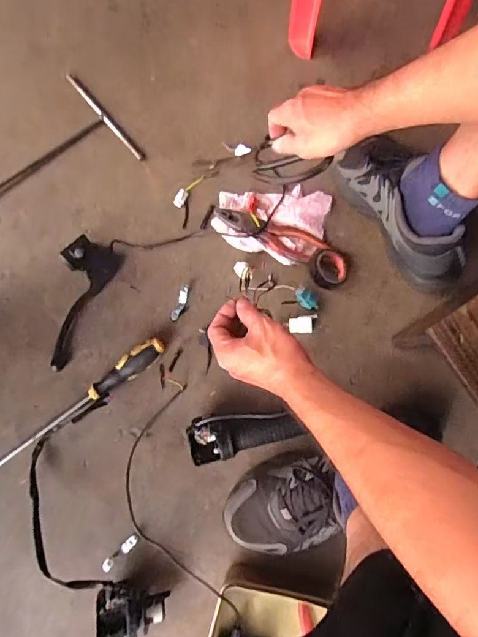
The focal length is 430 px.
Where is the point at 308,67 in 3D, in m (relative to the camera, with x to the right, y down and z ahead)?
(0.124, -0.431, 0.703)

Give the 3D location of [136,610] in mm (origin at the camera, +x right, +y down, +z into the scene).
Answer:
(-112, 338, 532)

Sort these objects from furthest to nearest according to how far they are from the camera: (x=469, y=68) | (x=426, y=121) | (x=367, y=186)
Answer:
1. (x=367, y=186)
2. (x=426, y=121)
3. (x=469, y=68)

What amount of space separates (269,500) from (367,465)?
0.793ft

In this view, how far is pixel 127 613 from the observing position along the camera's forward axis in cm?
53.0

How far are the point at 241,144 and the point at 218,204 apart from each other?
0.106m

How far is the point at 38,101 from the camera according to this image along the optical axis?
738 millimetres

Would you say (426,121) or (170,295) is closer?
(426,121)

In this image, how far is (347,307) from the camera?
61.2cm

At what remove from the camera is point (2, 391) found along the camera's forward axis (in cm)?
62.6

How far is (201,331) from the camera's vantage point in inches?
24.52

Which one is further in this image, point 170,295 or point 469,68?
point 170,295

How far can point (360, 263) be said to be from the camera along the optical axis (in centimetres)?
63.1

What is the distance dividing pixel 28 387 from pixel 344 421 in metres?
0.467

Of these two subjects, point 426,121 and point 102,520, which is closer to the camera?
point 426,121

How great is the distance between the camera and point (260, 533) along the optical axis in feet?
1.719

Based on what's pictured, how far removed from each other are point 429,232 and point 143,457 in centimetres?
47.8

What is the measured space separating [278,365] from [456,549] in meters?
0.219

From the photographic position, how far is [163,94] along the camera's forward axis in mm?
695

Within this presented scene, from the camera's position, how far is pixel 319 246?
2.058 feet

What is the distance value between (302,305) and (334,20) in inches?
20.68

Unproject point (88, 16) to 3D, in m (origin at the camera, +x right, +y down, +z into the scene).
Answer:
(-0.253, -0.526, 0.750)

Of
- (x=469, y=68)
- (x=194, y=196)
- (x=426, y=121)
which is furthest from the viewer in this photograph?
(x=194, y=196)
